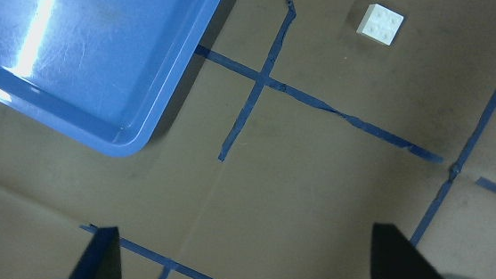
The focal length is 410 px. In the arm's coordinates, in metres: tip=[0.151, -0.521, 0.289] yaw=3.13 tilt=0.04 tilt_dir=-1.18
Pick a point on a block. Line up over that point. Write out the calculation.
Block: at (380, 23)
Where the gripper would land: (228, 117)
Gap right in the image ≈ 0.155 m
Gap up in the image ≈ 0.097 m
Image right, in the arm's axes = (cos(yaw), sin(yaw)) = (cos(3.13), sin(3.13)) = (-1.000, 0.012)
Image up, in the arm's axes = (-sin(yaw), cos(yaw)) = (-0.012, -1.000)
Move = gap right · image right + gap up · image up = 0.155 · (-1.000, 0.012) + 0.097 · (-0.012, -1.000) = (-0.156, -0.095) m
Goal = tip + move = (0.151, -0.521) + (-0.156, -0.095) = (-0.005, -0.616) m
Length of the move = √((-0.156)² + (-0.095)²) = 0.183 m
Lined up already (within 0.02 m)? 0.183 ≥ 0.02, so no
